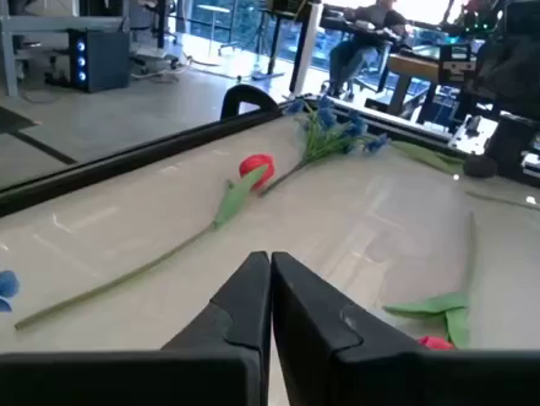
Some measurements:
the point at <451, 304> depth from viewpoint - 0.326 m
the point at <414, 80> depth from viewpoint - 1.954 m
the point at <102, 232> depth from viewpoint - 0.341 m
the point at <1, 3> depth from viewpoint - 2.312 m
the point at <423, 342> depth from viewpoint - 0.281 m
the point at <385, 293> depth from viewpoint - 0.346 m
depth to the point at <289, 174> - 0.520 m
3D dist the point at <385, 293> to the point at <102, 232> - 0.251 m
